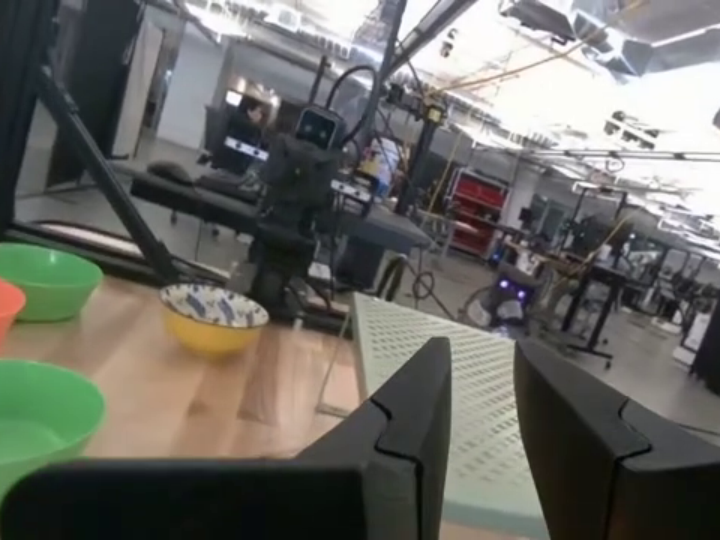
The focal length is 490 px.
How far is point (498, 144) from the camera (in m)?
5.118
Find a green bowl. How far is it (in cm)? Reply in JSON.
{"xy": [29, 405], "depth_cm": 34.8}
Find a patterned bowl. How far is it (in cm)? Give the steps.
Pixel: (209, 324)
Opposite edges: (163, 305), (257, 336)
Size in the image = sqrt((257 - 163)^2 + (336 - 305)^2) = 99 px
Actual size ≈ 10.5 cm
Depth = focal length * actual size / size in the image = 490 * 10.5 / 99 = 52.0 cm
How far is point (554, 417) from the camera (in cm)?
7.9
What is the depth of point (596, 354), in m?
4.975
